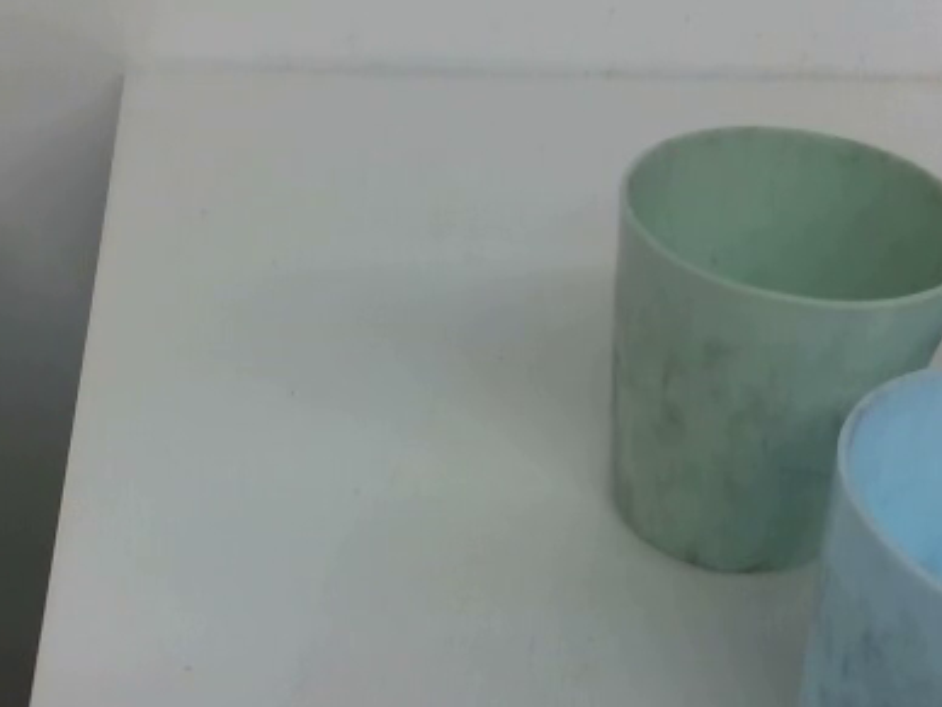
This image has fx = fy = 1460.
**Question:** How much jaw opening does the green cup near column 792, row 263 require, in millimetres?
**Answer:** 69 mm wide.

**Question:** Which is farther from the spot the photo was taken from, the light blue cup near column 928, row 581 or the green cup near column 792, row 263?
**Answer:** That's the green cup.

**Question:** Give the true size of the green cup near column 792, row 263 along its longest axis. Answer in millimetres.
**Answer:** It measures roughly 108 mm.

